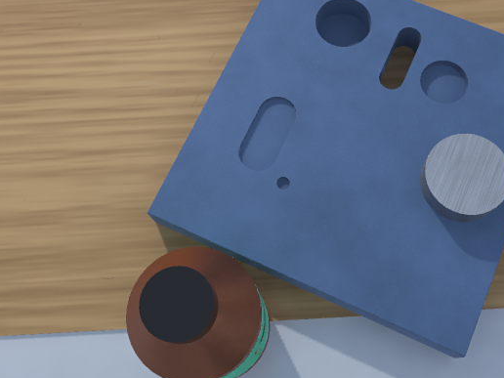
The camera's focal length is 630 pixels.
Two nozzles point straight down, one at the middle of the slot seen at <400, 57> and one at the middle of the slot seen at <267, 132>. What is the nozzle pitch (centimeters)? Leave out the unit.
9.7

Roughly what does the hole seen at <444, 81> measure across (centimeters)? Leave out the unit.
3.0

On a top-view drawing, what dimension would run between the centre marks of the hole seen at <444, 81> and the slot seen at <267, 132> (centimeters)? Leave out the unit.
11.4

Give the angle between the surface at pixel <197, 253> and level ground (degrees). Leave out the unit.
56

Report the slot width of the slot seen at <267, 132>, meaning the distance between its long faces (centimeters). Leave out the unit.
2.4

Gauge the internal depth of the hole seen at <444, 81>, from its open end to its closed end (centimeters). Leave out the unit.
0.6

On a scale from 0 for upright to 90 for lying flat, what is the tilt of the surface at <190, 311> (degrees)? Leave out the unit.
90

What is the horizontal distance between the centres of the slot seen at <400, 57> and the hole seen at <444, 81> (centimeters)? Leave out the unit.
3.1

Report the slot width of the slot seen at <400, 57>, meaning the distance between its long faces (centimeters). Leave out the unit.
1.5

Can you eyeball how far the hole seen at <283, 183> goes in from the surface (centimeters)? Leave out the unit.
0.3

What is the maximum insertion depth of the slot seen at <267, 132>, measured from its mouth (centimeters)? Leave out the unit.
0.3

